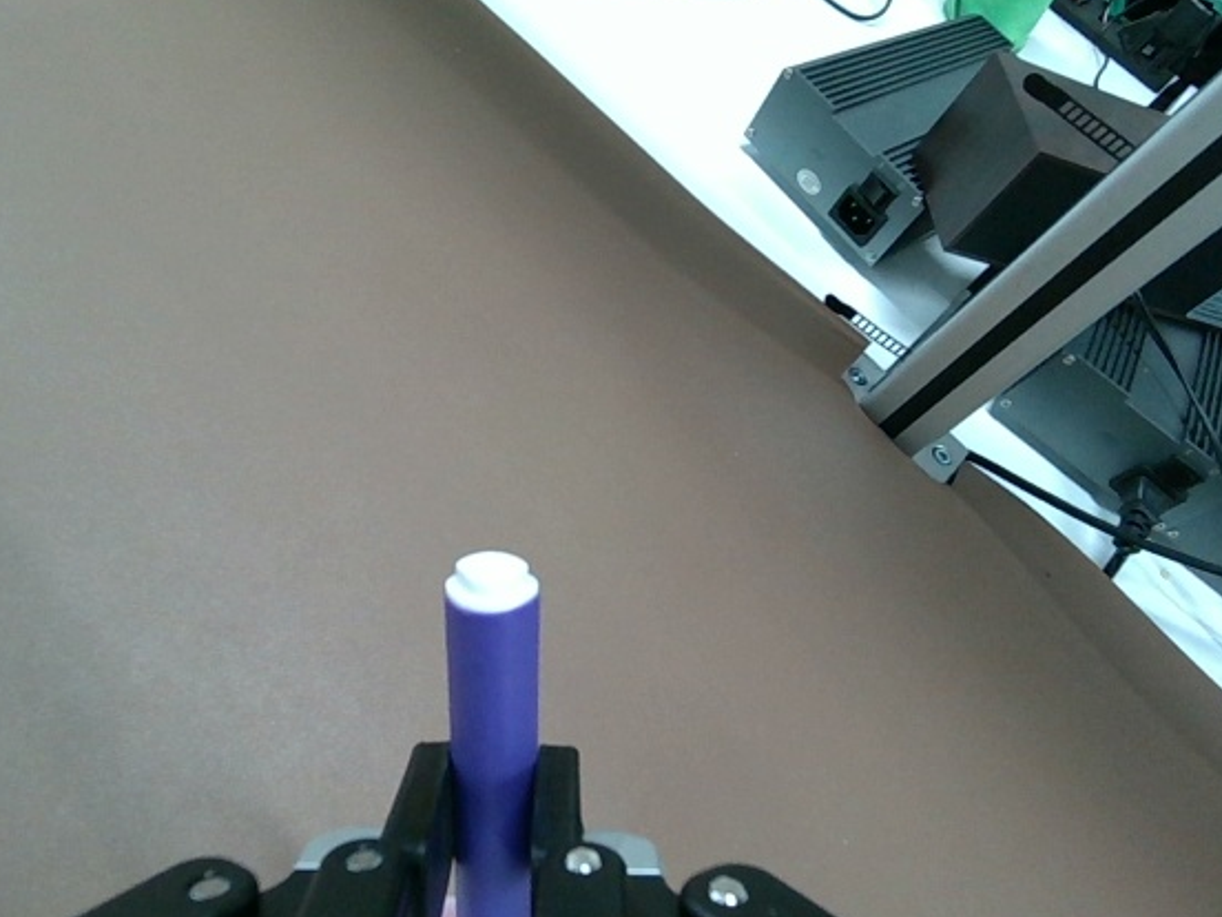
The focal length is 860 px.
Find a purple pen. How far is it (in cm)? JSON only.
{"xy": [492, 592], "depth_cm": 13.6}
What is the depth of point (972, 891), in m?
0.333
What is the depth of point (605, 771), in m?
0.311
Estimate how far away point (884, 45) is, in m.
0.546
